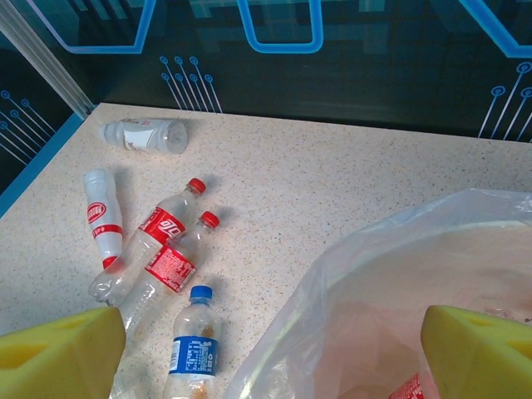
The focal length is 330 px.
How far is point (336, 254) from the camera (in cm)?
15.9
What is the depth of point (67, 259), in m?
0.581
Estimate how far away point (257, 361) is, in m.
0.142
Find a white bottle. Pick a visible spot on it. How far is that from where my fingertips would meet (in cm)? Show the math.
Where the fingertips would meet: at (272, 323), depth ≈ 9.3 cm
White bottle: at (143, 135), depth ≈ 63.7 cm
Ahead = object depth - fingertip depth = 63.7 - 9.3 = 54.4 cm
Right of the fingertips ≈ -24.5 cm
Down from the fingertips ≈ -16.8 cm
Distance = √(ahead² + right² + down²) = √(54.4² + (-24.5)² + (-16.8)²) = 62.0 cm
